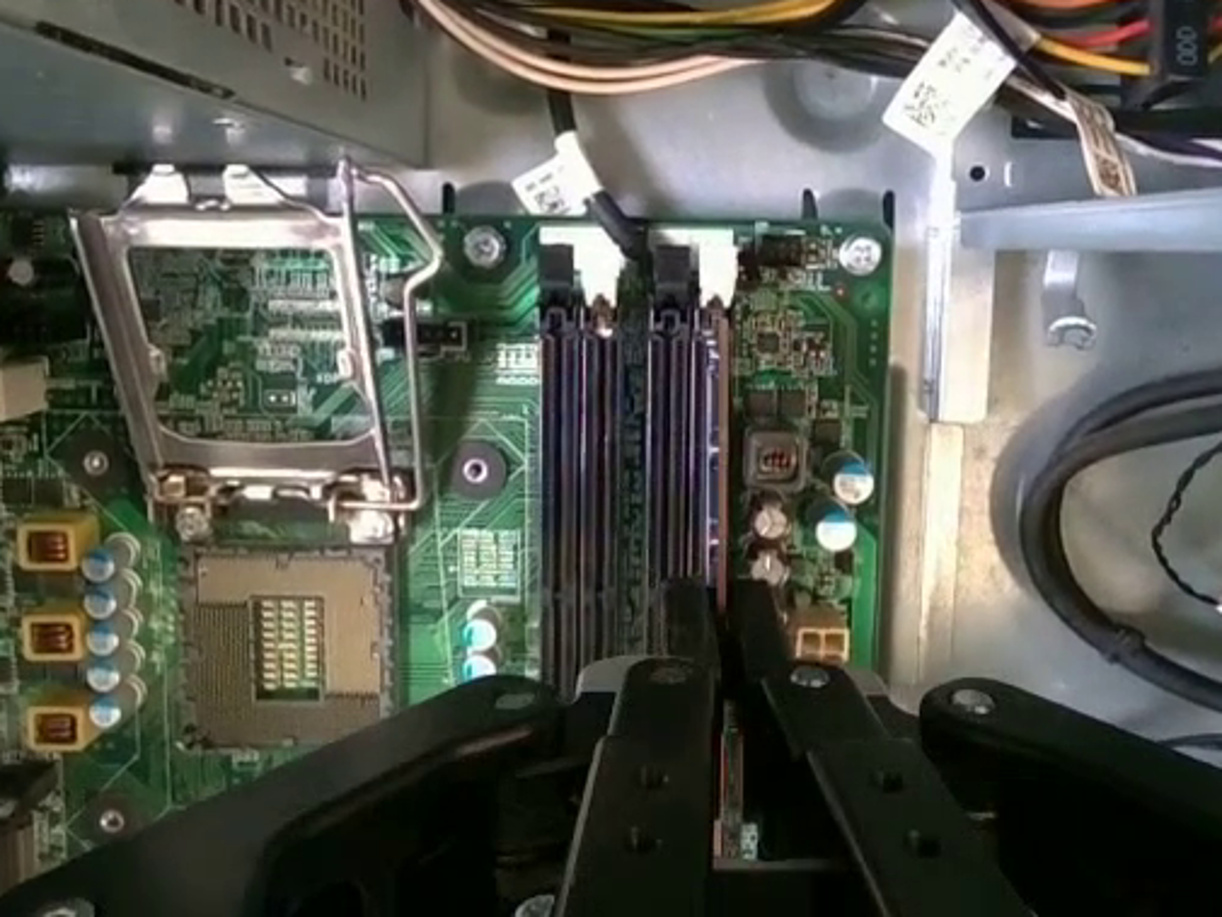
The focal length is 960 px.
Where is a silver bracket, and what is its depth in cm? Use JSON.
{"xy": [347, 475], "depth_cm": 18.2}
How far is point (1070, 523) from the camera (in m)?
0.21
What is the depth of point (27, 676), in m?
0.19
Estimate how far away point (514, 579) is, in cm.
19.0
